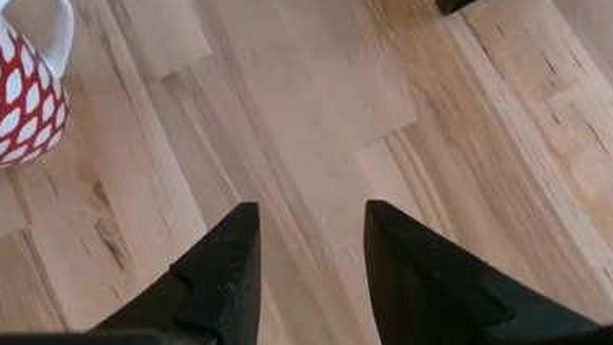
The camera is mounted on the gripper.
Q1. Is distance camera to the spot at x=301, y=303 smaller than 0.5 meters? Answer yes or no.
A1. yes

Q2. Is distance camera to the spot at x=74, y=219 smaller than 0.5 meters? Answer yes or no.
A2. yes

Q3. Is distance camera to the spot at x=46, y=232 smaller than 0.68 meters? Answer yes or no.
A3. yes

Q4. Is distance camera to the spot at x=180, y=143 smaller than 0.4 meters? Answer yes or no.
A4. yes

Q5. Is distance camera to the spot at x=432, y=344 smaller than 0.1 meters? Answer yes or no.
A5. yes

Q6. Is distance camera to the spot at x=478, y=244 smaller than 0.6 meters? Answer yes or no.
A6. yes

